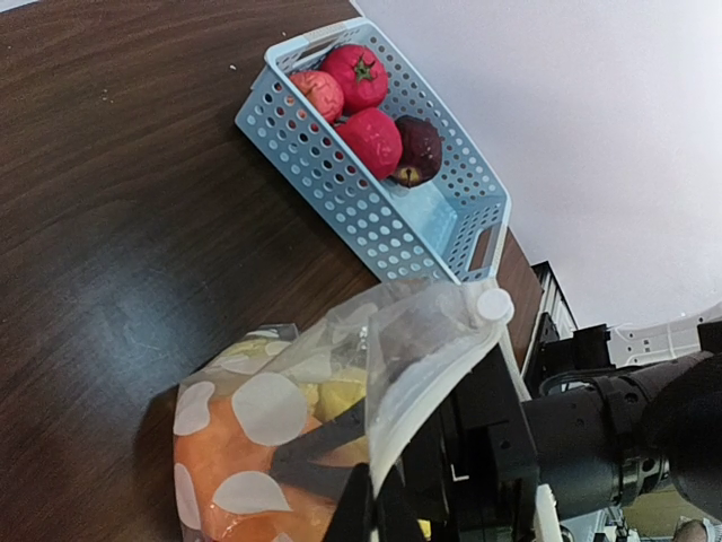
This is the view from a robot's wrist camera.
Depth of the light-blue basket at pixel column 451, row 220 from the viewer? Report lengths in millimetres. 502
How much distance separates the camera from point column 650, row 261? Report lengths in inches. 23.3
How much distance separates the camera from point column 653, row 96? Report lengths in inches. 17.1
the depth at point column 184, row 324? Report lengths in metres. 0.241
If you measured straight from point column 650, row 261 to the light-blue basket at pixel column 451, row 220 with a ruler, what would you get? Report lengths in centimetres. 43.7
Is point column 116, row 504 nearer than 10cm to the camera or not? No
